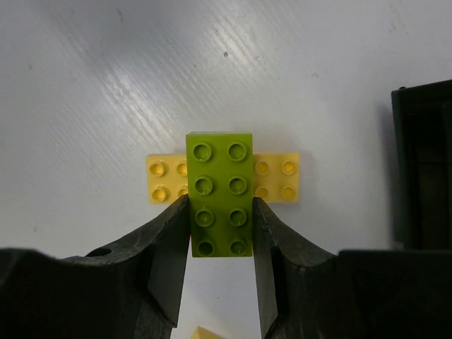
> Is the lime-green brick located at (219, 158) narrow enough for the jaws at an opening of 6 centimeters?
Yes.
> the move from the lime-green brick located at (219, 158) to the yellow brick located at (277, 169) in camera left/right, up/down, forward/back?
3.3 centimeters right, 0.6 centimeters down, 2.9 centimeters forward.
